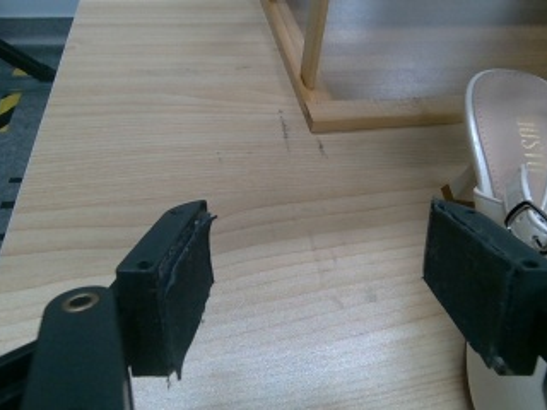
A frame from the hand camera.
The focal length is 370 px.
Report the point-to-point distance between the spot at x=354, y=57 and the spot at x=534, y=292.
Options: 16.0 cm | 26.9 cm
26.9 cm

In this picture, how far from the camera is the spot at x=69, y=352?
Options: 5.4 cm | 9.0 cm
5.4 cm

Which of these two is further from the camera: the spot at x=43, y=173, the spot at x=354, y=57?
Options: the spot at x=43, y=173 | the spot at x=354, y=57
the spot at x=354, y=57

